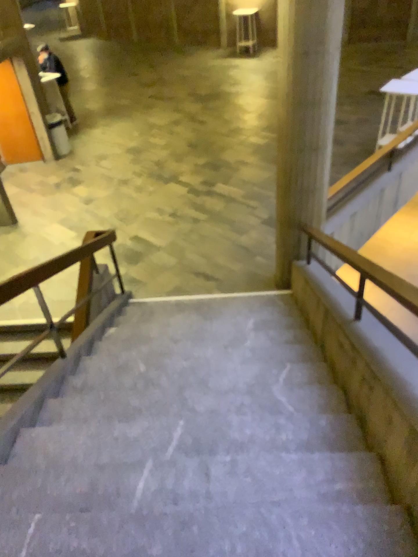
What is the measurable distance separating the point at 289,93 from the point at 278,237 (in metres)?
1.46

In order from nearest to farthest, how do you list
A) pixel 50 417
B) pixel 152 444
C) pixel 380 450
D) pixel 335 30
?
pixel 380 450 < pixel 152 444 < pixel 50 417 < pixel 335 30

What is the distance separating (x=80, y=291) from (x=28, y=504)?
75.5 inches

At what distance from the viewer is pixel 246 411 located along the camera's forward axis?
8.98ft

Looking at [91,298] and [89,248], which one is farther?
[91,298]

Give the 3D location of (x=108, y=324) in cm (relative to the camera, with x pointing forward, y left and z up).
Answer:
(447, 97, -50)

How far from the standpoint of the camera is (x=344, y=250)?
3.03 m

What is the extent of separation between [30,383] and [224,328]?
5.90ft

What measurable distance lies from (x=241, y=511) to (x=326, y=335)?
1608 millimetres

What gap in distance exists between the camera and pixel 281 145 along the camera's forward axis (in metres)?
4.43

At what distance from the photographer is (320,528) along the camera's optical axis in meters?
1.78

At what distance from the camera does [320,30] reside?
369cm

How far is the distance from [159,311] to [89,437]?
240 cm

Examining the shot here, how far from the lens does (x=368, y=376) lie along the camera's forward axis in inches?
88.5

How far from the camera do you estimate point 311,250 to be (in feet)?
14.8

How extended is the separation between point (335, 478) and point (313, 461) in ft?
0.51

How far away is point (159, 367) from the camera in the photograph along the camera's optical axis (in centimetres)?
345

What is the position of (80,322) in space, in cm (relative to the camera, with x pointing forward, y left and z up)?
(384, 107, -41)

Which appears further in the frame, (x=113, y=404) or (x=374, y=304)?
(x=113, y=404)

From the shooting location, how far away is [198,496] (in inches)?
80.6

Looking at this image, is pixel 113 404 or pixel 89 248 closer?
pixel 113 404

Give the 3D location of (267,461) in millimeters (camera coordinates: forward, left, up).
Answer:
(2246, -292, -924)

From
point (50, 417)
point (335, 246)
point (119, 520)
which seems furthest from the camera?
point (335, 246)
